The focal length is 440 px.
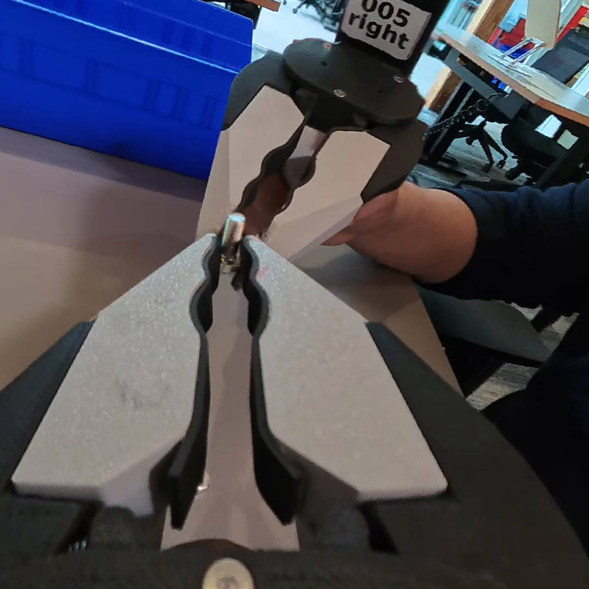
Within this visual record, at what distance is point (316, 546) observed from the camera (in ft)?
0.213

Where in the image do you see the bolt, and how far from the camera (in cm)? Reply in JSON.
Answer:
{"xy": [233, 229], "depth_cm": 13.6}

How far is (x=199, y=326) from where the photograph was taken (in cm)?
9.8

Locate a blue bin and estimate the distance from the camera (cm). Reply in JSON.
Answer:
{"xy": [59, 48], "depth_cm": 29.2}

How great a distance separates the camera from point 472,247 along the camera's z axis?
1.349 feet

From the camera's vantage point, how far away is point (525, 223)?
0.421 meters

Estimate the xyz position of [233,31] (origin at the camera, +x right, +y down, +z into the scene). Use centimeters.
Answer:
(-7.2, -30.0, 48.6)

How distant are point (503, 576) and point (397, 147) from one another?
179 mm

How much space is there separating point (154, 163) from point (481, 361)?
0.446m

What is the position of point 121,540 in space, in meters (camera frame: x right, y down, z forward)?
(-0.023, 0.031, 0.056)

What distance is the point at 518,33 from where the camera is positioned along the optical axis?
12.366 ft

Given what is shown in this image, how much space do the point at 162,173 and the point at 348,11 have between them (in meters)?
0.216

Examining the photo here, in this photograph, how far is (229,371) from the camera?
25.6cm

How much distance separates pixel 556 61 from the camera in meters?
3.322

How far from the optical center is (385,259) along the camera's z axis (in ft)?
1.309
